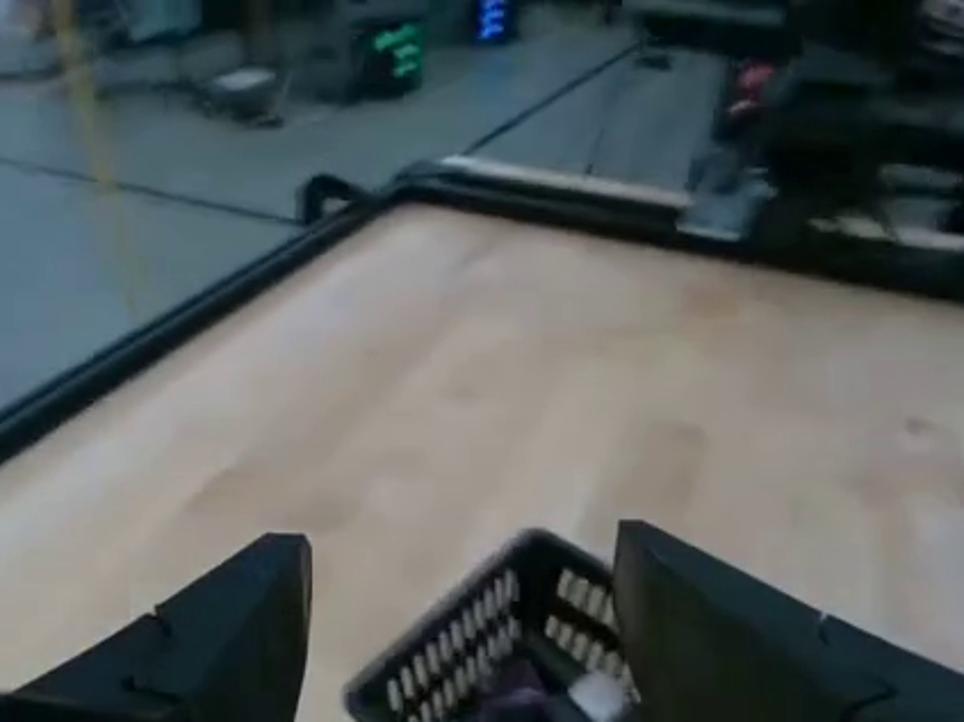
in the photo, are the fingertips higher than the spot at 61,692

yes

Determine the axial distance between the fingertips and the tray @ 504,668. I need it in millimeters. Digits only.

137

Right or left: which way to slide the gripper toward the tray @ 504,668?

right

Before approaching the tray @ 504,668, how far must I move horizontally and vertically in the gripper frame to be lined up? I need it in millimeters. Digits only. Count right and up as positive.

[33, -132]

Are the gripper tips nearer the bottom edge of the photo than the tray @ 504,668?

no

